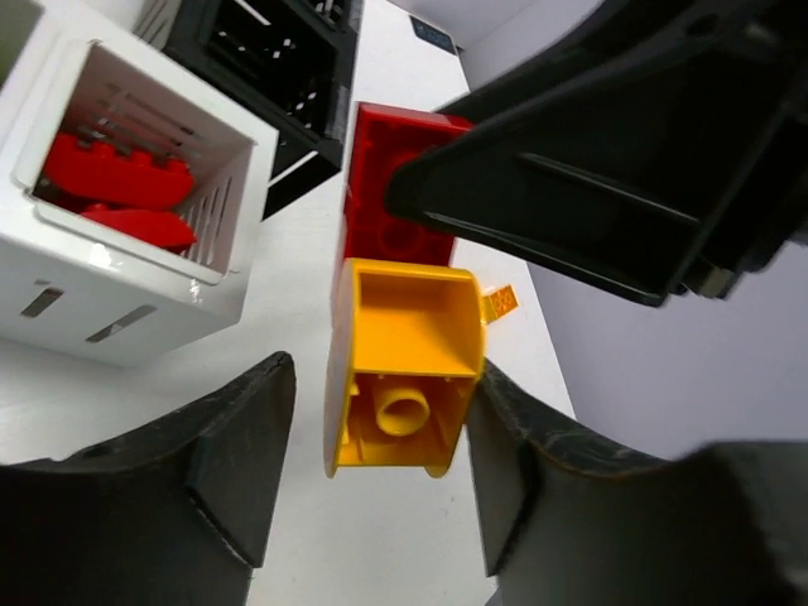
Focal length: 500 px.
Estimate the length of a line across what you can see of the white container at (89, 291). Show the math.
Physical span ≈ 15.9 cm
Opposite edges: (138, 41), (138, 361)
Span in the image = 361 - 41 = 320 px
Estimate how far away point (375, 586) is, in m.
0.389
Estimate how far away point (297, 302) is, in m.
0.404
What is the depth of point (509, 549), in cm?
8.7
